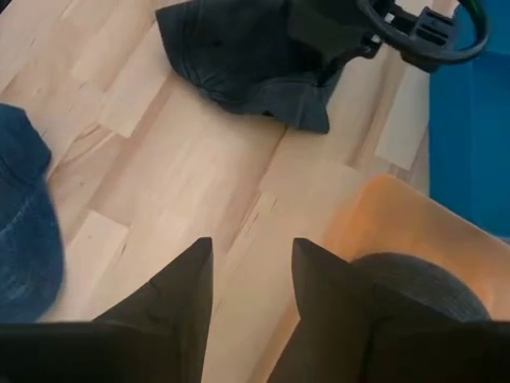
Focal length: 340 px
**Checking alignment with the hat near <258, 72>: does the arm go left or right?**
Right.

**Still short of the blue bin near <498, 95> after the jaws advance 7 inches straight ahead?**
Yes.

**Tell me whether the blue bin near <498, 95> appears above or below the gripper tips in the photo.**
Above.

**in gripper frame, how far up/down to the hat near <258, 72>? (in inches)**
Up by 1.9 inches.

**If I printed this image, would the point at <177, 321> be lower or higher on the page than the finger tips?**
Lower.

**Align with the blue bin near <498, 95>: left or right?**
Right.

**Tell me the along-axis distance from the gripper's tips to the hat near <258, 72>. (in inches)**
10.2 inches.

